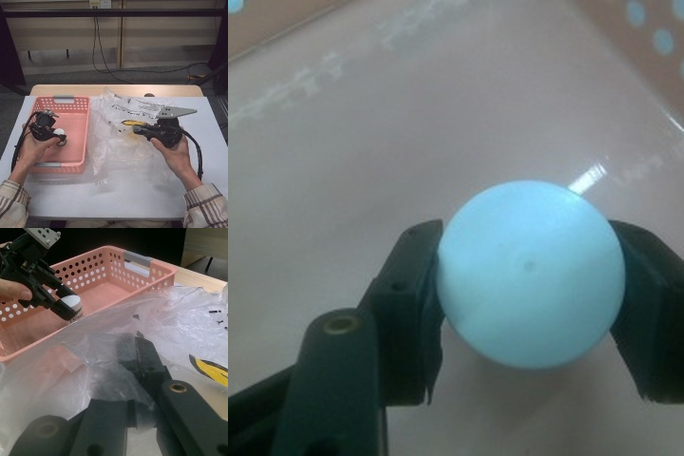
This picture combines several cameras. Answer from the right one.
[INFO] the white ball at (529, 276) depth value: 7.4 centimetres
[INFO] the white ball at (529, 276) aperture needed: 3.5 centimetres
